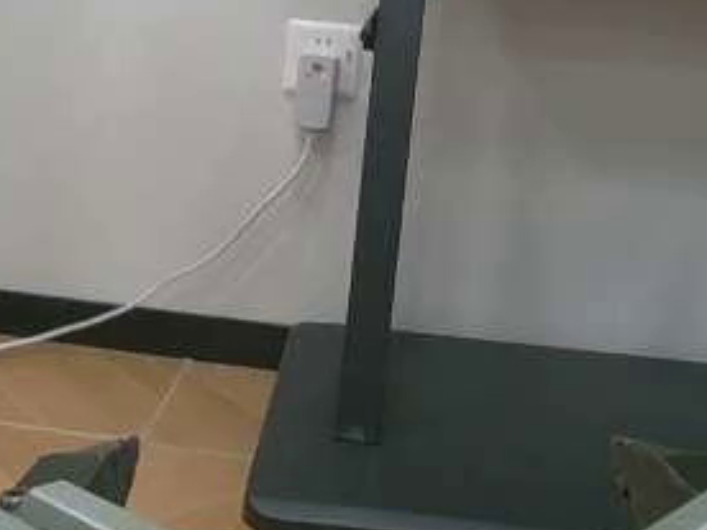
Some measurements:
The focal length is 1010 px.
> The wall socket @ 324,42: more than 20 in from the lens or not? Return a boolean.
true
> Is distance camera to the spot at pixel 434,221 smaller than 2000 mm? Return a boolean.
true
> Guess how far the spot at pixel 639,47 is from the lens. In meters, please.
1.142 m
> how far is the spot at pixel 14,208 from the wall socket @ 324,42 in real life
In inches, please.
17.6 in
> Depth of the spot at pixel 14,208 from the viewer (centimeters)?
125.6 cm
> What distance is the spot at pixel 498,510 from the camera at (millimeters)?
839 mm
